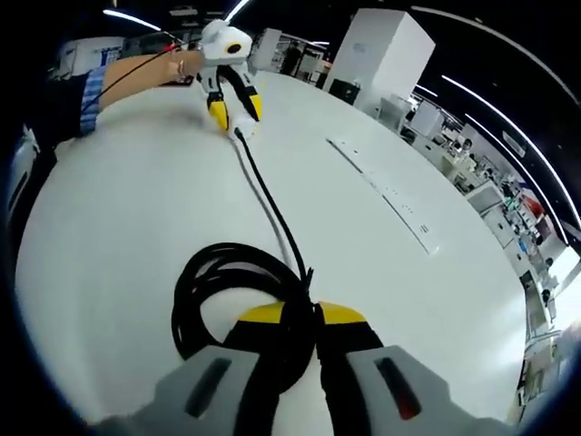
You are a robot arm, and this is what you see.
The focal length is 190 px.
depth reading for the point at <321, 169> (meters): 0.272
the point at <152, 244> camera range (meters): 0.117
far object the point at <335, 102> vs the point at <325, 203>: point at <335, 102>
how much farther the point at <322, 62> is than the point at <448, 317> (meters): 2.654
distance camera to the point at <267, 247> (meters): 0.153
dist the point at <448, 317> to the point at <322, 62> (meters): 4.208
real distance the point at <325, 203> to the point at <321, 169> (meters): 0.078
